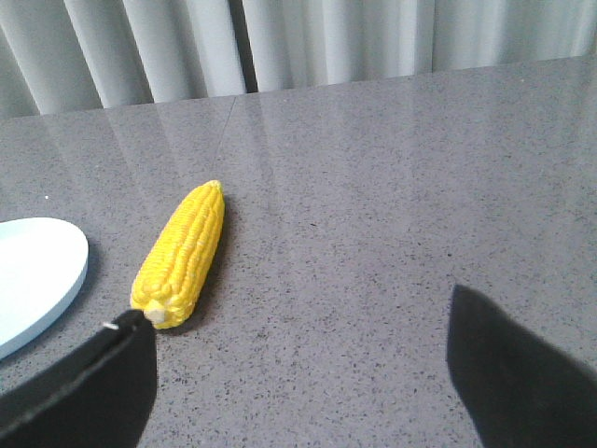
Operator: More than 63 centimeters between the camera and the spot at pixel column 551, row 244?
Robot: no
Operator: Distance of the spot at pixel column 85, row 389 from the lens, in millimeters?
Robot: Its depth is about 83 millimeters.
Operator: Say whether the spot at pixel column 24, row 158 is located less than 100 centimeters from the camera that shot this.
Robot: yes
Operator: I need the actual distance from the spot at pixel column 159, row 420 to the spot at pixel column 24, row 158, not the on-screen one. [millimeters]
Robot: I get 493 millimeters.
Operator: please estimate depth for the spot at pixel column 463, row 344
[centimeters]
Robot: Around 10.8 centimeters.
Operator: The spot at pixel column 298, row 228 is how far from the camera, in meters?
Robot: Roughly 0.436 meters from the viewpoint.
